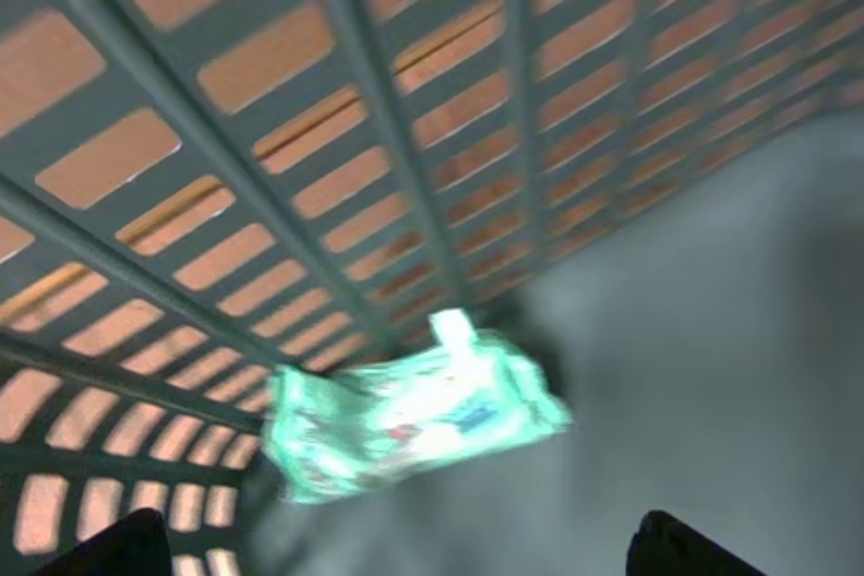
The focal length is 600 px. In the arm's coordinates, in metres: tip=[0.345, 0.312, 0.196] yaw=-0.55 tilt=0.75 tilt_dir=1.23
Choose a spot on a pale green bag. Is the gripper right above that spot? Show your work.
Pale green bag: at (379, 423)
Spot straight below the gripper: (464, 520)
Offset right in the picture ≈ -0.031 m
Offset up in the picture ≈ 0.037 m
Picture right, in the arm's axes = (cos(yaw), sin(yaw)) = (cos(-0.55), sin(-0.55)) = (0.853, -0.523)
Picture up, in the arm's axes = (-sin(yaw), cos(yaw)) = (0.523, 0.853)
Move = offset right × picture right + offset up × picture up = -0.031 × (0.853, -0.523) + 0.037 × (0.523, 0.853) = (-0.007, 0.048) m
New position = tip + move = (0.345, 0.312) + (-0.007, 0.048) = (0.338, 0.360) m
Distance to move = √((-0.007)² + 0.048²) = 0.049 m
Lined up (within 0.02 m)? 0.049 ≥ 0.02, so no
